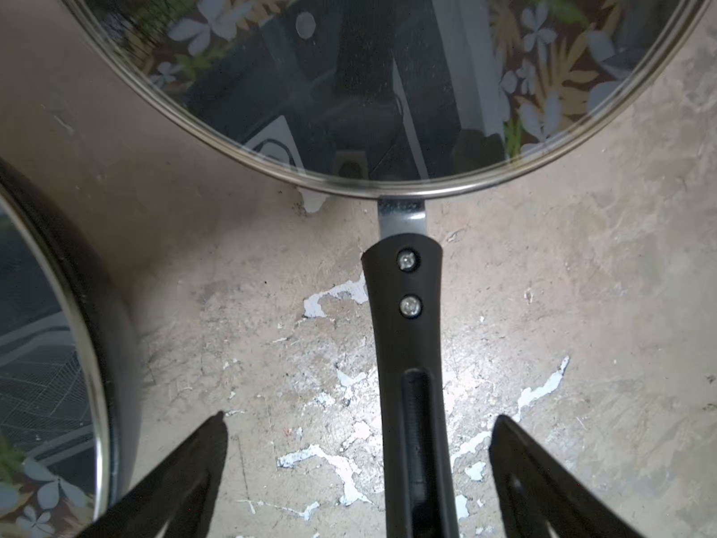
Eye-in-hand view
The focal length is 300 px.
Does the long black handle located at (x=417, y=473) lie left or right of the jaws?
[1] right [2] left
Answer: 1
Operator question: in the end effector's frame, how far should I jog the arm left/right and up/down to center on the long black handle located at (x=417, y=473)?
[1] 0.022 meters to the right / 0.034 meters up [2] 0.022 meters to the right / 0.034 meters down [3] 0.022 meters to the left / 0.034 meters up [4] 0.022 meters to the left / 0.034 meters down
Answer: 2
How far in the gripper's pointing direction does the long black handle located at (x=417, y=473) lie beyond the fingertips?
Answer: 0.009 meters
